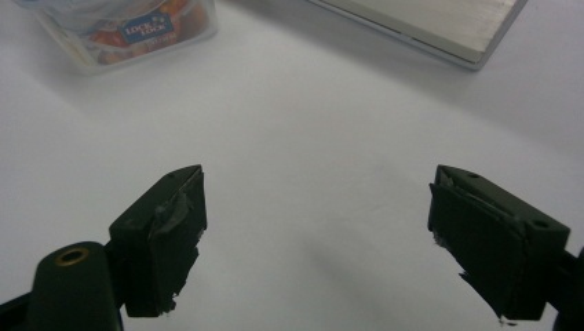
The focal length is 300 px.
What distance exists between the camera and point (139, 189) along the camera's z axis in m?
0.18

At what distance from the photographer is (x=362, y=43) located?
24.0cm

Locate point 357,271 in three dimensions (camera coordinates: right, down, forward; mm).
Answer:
(34, 54, 152)

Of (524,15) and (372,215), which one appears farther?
(524,15)

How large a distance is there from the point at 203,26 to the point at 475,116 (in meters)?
0.22

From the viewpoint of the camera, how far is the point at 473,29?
223 mm

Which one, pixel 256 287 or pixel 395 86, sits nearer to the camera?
pixel 256 287

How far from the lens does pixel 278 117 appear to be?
20.3 centimetres

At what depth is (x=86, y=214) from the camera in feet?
0.56

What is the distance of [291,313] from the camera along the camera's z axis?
5.61 inches

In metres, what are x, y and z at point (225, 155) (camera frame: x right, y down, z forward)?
(-0.042, -0.006, 0.189)

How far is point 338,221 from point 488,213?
99 mm

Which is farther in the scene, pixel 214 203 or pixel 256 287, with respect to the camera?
pixel 214 203

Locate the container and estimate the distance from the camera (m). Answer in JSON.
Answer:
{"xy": [130, 31], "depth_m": 0.213}

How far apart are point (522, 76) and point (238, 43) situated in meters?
0.22

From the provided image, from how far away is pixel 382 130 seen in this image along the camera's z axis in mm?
196

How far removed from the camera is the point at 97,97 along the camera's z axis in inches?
8.49

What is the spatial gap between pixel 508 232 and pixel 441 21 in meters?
0.22
